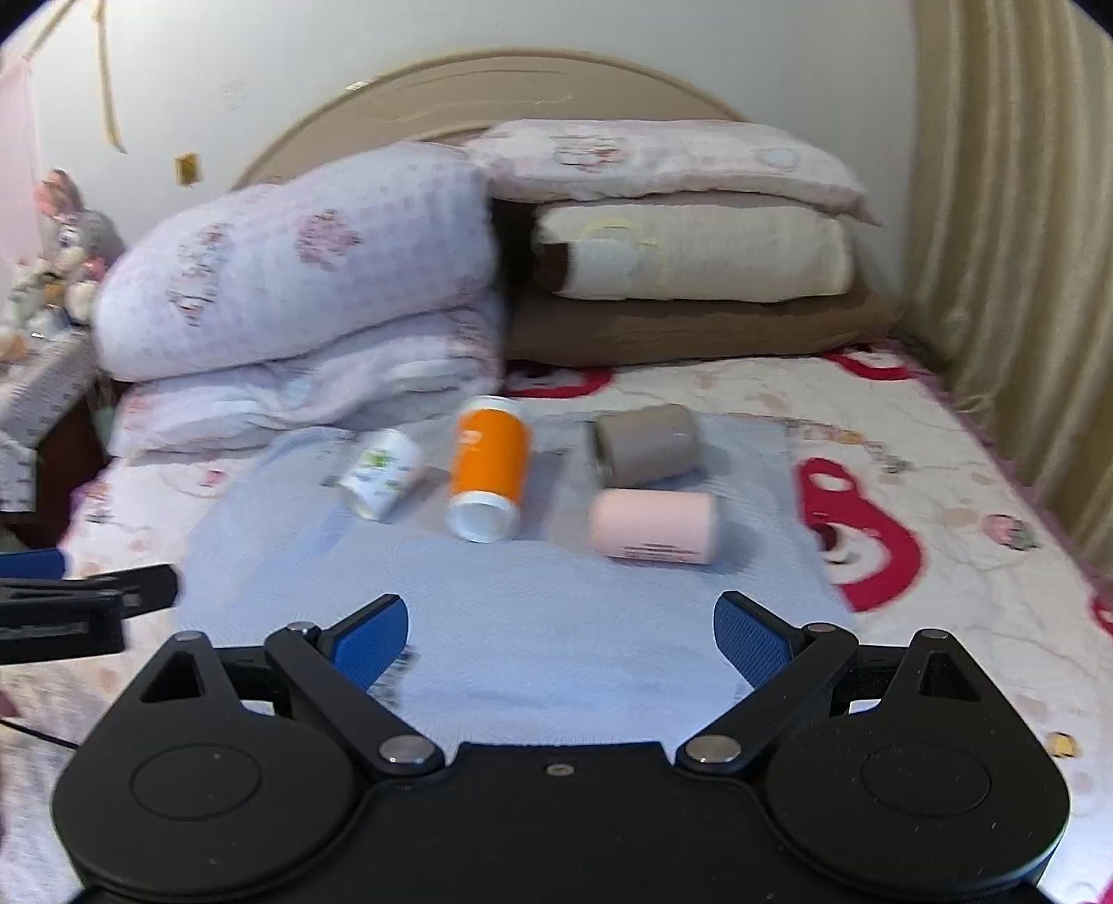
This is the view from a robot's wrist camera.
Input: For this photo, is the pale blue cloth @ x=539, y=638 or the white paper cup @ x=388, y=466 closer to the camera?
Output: The pale blue cloth
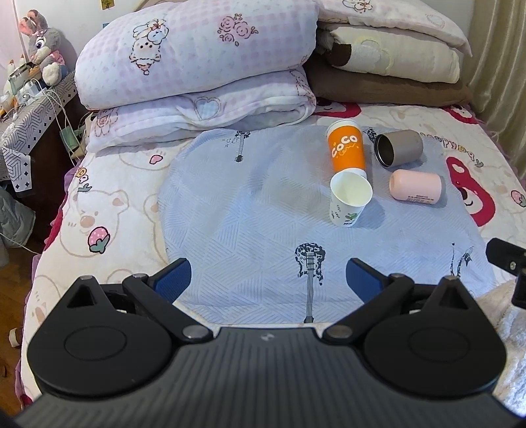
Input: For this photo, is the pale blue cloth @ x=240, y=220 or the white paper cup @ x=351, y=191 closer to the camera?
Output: The white paper cup
